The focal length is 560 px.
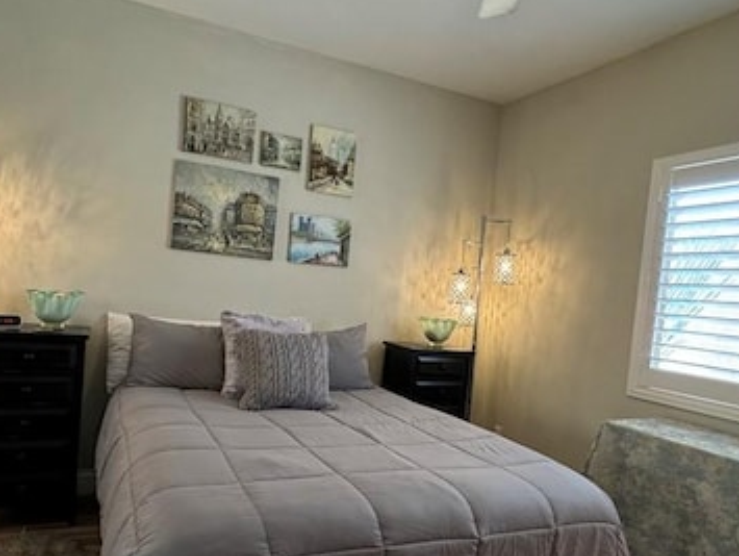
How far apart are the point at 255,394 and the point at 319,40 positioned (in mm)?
2165

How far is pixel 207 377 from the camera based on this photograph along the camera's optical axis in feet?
9.08

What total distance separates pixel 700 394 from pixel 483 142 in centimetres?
229

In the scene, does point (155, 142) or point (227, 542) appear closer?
point (227, 542)

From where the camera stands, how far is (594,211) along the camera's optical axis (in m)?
3.44

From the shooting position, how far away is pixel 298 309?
11.7 feet

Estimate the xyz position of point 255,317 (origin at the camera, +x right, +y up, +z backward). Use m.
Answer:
(-0.63, -0.23, -3.01)

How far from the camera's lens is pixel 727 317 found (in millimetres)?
2680

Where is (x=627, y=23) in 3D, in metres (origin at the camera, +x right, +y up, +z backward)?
(1.29, 1.26, -3.01)

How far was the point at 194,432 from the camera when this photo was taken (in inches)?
76.0

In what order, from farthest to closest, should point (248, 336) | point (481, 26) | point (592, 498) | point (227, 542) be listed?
point (481, 26) > point (248, 336) > point (592, 498) > point (227, 542)

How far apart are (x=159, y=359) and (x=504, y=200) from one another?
8.70 feet

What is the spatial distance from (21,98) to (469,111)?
285 cm

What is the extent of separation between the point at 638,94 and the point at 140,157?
110 inches

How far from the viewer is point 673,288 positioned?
9.69 feet

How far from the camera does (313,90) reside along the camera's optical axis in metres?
3.60

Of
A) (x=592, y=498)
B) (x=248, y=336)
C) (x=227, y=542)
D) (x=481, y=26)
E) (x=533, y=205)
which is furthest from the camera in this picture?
(x=533, y=205)

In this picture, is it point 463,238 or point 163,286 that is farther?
point 463,238

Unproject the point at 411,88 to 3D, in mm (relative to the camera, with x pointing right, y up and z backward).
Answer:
(268, 1275, -3953)

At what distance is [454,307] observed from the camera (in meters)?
4.08

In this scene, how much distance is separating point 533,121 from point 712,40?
47.5 inches

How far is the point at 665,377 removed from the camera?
290cm
